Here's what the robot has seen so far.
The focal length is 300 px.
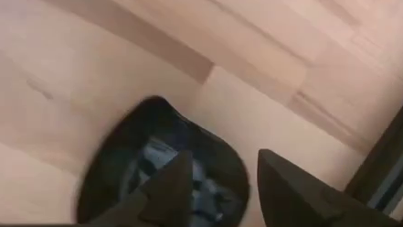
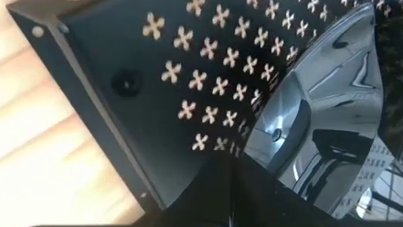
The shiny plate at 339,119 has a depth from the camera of 12.4 cm.
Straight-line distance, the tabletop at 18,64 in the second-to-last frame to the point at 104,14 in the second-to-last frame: 5.0 cm.
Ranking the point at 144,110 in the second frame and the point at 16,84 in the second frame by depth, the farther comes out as the point at 16,84 in the second frame.
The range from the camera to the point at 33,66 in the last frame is 19.3 cm.
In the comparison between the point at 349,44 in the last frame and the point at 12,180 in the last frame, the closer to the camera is the point at 349,44 in the last frame.
